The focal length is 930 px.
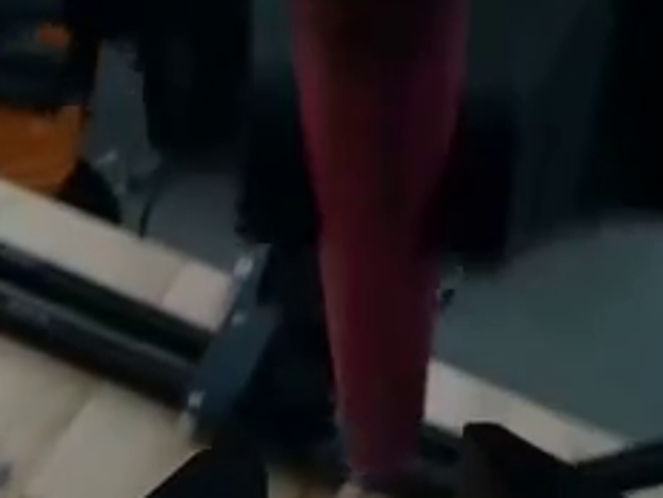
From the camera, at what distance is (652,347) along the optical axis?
3.010 m

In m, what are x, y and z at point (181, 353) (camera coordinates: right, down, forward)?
(-0.100, 0.070, 0.610)

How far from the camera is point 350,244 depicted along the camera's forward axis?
0.068 m

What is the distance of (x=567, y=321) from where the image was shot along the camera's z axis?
2.943 meters

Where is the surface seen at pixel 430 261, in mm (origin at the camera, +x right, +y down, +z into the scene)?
(7, 1, 69)

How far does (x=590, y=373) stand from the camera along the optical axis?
8.865 feet

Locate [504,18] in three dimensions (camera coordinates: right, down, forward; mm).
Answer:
(12, -16, 68)

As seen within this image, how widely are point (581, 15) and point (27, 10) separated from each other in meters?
0.113

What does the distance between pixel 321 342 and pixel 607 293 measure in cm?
287.5

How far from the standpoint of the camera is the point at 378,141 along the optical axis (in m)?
0.061

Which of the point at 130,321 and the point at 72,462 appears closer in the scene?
the point at 72,462

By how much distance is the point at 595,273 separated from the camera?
3398 millimetres

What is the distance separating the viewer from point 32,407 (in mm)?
527

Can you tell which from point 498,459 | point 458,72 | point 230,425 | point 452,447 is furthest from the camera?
point 452,447

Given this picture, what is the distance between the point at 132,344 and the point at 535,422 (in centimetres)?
31.1

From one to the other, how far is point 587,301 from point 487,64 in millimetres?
3189

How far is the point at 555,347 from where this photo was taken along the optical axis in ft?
9.121

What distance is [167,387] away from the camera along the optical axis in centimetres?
57.5

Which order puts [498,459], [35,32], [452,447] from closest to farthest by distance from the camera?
[498,459], [35,32], [452,447]

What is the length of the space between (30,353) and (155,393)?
82 mm

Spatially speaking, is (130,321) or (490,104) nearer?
(490,104)

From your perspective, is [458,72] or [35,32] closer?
[458,72]

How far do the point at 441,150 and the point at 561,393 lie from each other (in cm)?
258.6
